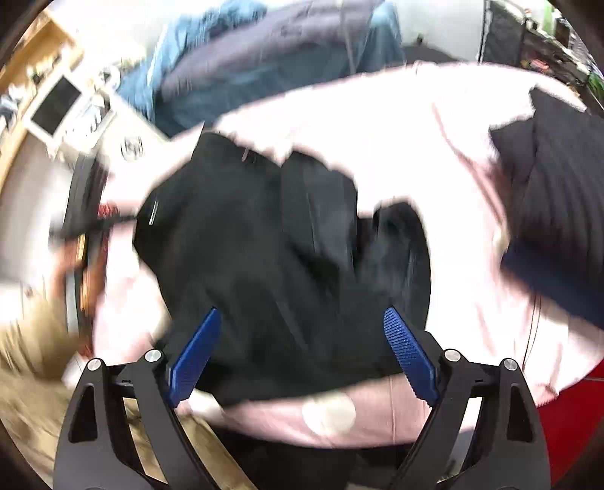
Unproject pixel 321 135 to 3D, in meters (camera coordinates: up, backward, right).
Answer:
(0.209, -0.414, 0.038)

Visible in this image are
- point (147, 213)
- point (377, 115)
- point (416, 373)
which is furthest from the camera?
point (377, 115)

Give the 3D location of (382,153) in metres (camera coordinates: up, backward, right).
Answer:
(0.156, -0.363, 0.141)

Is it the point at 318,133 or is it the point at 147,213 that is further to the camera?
the point at 318,133

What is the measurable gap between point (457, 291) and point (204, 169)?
1.218 ft

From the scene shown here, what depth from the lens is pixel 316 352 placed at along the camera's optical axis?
0.266 m

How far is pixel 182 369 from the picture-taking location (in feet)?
0.229

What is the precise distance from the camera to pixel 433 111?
0.355 meters

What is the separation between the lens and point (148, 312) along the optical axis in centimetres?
43.6

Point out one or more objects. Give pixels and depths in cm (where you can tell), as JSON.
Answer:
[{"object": "garment", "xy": [271, 264]}, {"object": "pink sheet", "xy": [415, 150], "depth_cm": 34.5}]

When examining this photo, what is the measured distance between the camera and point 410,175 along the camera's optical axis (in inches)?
13.25

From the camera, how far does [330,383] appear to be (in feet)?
0.898

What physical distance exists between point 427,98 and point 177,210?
0.512 m

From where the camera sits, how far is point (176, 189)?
24.2 cm

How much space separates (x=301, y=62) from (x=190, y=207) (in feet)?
2.842

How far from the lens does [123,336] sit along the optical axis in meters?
0.432

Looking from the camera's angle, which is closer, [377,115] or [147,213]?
[147,213]

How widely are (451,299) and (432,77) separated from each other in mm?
515
